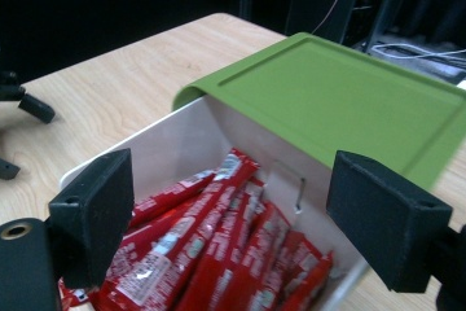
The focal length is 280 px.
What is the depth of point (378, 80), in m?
0.191
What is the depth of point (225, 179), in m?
0.197
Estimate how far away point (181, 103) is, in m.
0.192
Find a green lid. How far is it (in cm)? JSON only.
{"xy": [337, 100], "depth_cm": 17.6}
